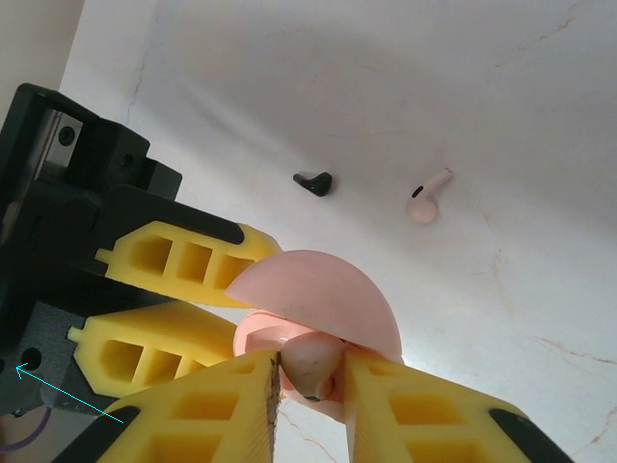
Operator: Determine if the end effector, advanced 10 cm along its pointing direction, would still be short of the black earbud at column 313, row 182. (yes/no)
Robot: yes
